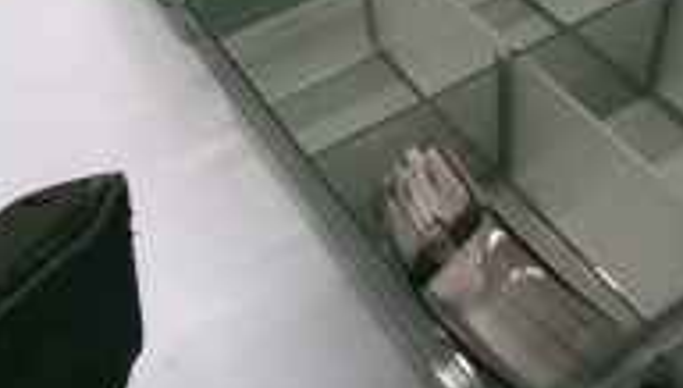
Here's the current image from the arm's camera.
[request] Along the viewing direction, how far away is the spot at pixel [371, 72], in m?
[reply] 0.221 m
[request] Estimate how far from the lens the open box located at [670, 30] is. (in m)
[reply] 0.178 m
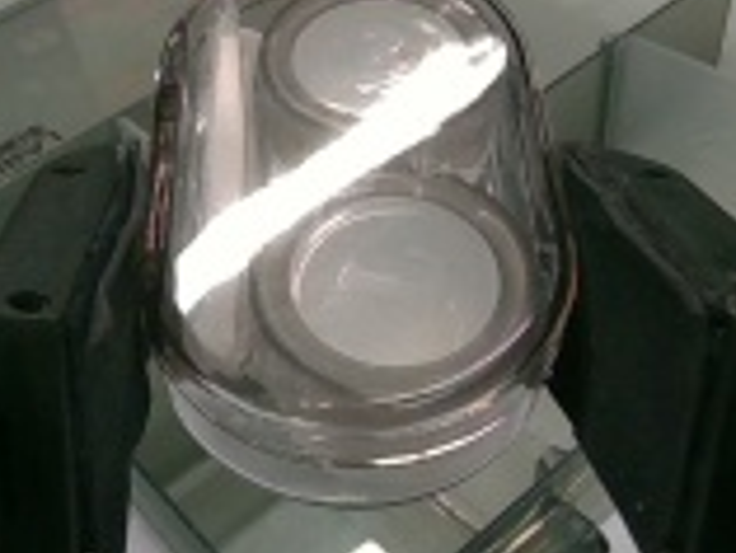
[request] Along the viewing direction, how far away is the capsule located at [358, 217], in m?
[reply] 0.088 m
[request] Estimate how far from the lens the spot at pixel [63, 278] is. (in m)
[reply] 0.077 m
